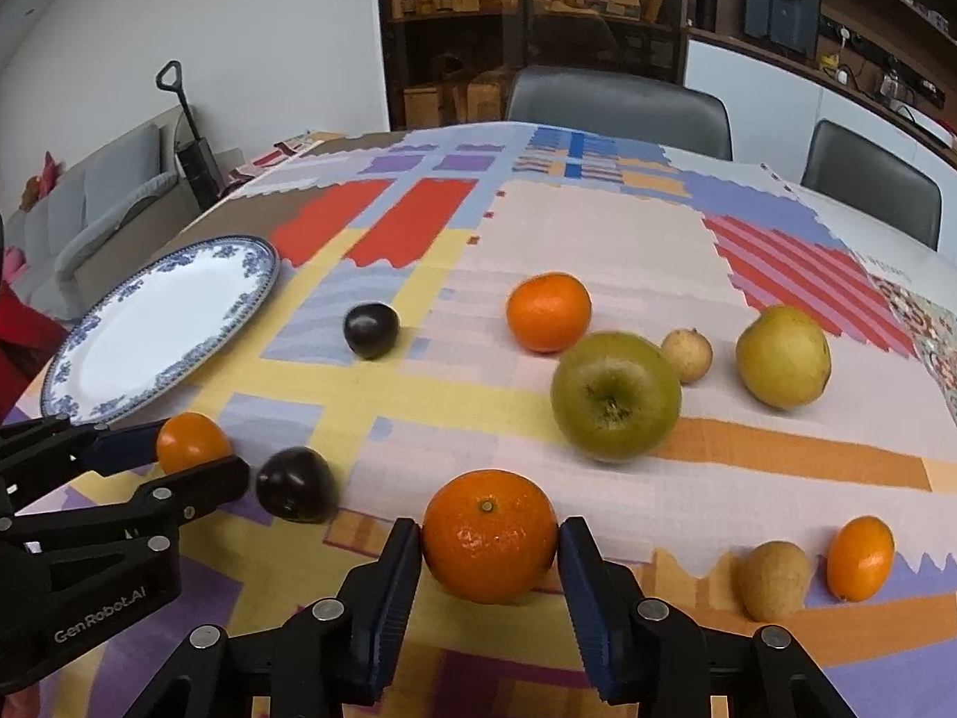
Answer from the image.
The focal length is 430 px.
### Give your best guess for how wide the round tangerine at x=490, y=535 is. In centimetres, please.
3.5 cm

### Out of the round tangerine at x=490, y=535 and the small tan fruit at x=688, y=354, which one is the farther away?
The small tan fruit

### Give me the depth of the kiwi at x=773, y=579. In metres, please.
0.110 m

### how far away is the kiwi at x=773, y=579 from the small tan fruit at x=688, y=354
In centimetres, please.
10.6 cm

